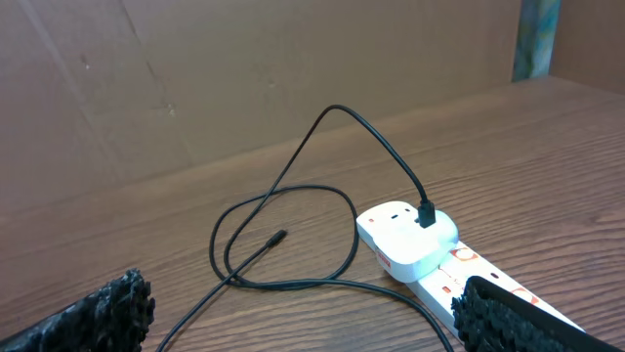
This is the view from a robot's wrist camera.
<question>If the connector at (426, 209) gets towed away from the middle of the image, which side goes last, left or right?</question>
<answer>Left.</answer>
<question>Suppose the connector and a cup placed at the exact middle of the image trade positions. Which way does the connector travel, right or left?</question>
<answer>Left.</answer>
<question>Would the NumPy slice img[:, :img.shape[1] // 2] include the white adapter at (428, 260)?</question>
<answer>No.</answer>
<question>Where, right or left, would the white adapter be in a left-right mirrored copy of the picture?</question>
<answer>Left.</answer>
